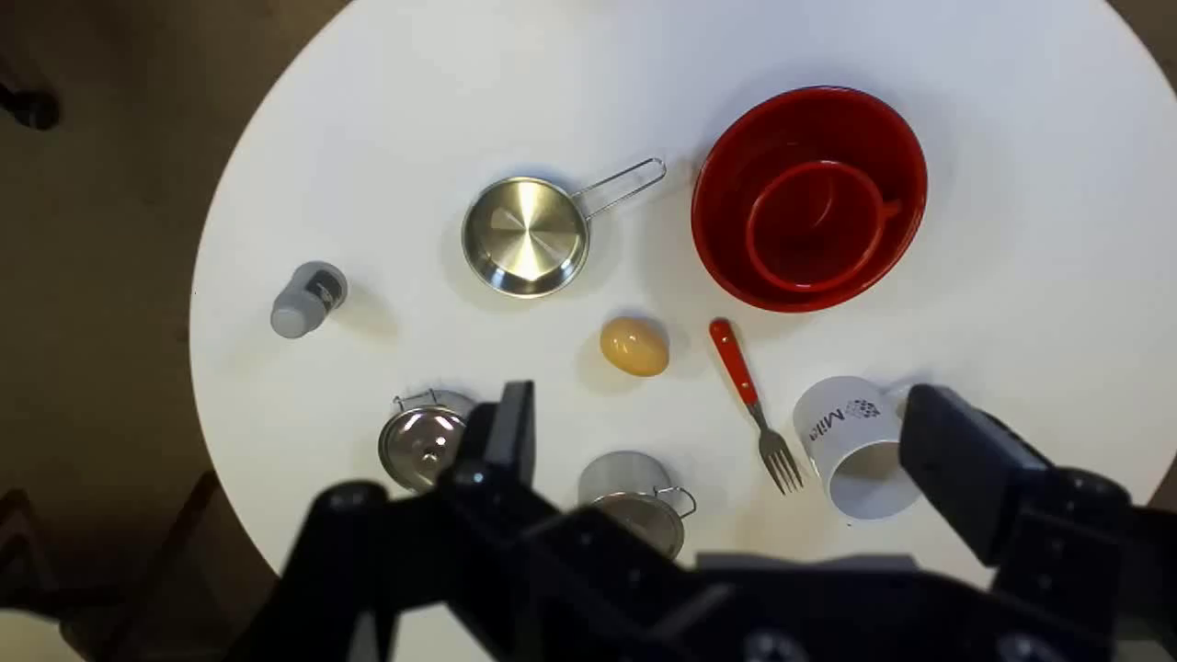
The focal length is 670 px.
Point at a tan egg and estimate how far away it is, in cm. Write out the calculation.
Location: (634, 348)
Endpoints: (601, 332), (668, 360)
Size in pixels = √((668 - 601)² + (360 - 332)²) = 73 px
True size ≈ 6.1 cm
Depth = focal length · true size / size in pixels = 670 · 6.1 / 73 = 56.0 cm
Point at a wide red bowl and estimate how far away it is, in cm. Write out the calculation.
Location: (809, 119)
Endpoints: (721, 286), (896, 112)
Size in pixels = √((896 - 721)² + (286 - 112)²) = 247 px
True size ≈ 16.4 cm
Depth = focal length · true size / size in pixels = 670 · 16.4 / 247 = 44.5 cm
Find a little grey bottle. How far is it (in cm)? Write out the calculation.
Location: (309, 300)
Endpoints: (289, 282), (324, 319)
Size in pixels = √((324 - 289)² + (319 - 282)²) = 51 px
True size ≈ 4.3 cm
Depth = focal length · true size / size in pixels = 670 · 4.3 / 51 = 56.5 cm
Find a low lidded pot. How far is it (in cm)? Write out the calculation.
Location: (419, 451)
Endpoints: (399, 484), (440, 390)
Size in pixels = √((440 - 399)² + (484 - 390)²) = 103 px
True size ≈ 9.5 cm
Depth = focal length · true size / size in pixels = 670 · 9.5 / 103 = 61.8 cm
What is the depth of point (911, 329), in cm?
58.7
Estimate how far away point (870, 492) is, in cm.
57.6
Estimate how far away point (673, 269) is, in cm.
56.7
